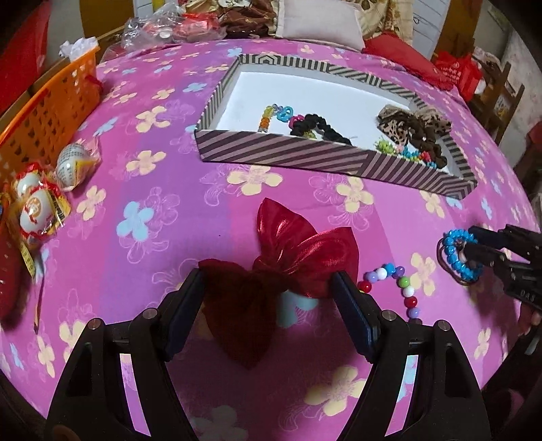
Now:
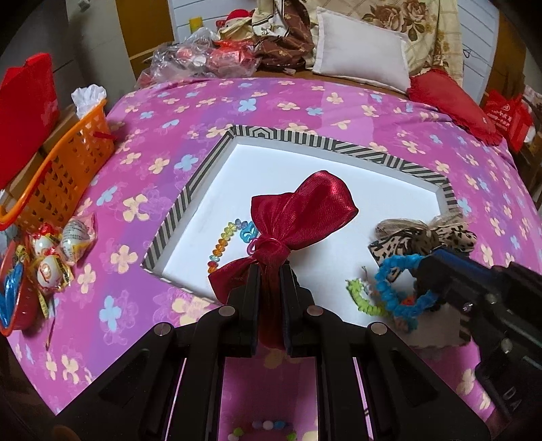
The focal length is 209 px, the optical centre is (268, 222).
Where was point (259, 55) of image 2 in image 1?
[225, 24]
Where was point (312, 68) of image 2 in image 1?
[274, 34]
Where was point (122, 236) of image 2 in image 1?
[138, 145]
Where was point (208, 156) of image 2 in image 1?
[228, 71]
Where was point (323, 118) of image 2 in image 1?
hidden
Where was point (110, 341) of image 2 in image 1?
[139, 256]
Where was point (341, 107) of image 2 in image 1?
[315, 55]
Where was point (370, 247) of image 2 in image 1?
[379, 126]
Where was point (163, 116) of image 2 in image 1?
[149, 68]
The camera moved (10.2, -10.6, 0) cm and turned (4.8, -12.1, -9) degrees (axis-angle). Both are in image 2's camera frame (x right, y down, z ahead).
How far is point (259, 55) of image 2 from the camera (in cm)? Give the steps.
In image 1: (225, 24)
Lens distortion: too large to triangulate
Depth ~ 58.9 cm
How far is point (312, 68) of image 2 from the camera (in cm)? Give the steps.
In image 1: (274, 34)
Lens distortion: too large to triangulate
Depth ~ 61.9 cm
